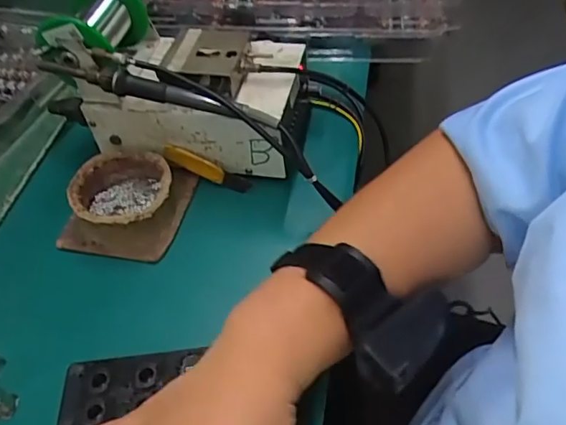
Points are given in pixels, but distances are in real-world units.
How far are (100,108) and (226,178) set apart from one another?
0.123 meters

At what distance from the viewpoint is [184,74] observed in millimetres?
440

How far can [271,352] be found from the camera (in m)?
0.295

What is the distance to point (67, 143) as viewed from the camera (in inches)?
21.00

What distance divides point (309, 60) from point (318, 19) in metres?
0.057

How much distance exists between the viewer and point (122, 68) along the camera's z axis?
1.426ft

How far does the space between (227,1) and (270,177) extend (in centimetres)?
26.7

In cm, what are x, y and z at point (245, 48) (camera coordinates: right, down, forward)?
(-3.3, -14.5, 47.8)

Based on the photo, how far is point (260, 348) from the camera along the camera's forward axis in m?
0.296

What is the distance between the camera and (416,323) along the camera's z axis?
0.325 meters

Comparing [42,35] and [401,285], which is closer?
[401,285]

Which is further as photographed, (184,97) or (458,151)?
(184,97)

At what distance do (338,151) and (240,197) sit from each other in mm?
100

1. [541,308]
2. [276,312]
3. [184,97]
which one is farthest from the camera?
[184,97]

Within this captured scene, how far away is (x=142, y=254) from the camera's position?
437 mm

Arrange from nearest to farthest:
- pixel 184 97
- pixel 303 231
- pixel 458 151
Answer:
1. pixel 458 151
2. pixel 184 97
3. pixel 303 231

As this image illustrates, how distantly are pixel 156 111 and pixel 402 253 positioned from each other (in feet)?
0.800

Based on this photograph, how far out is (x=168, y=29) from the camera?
0.615 metres

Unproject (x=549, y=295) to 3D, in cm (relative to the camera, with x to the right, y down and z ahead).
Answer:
(11.0, 3.4, 22.1)

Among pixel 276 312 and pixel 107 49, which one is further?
pixel 107 49

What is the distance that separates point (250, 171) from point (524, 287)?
280 mm

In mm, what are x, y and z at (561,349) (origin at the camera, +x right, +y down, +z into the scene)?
(106, 52, 203)

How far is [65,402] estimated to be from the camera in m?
0.349
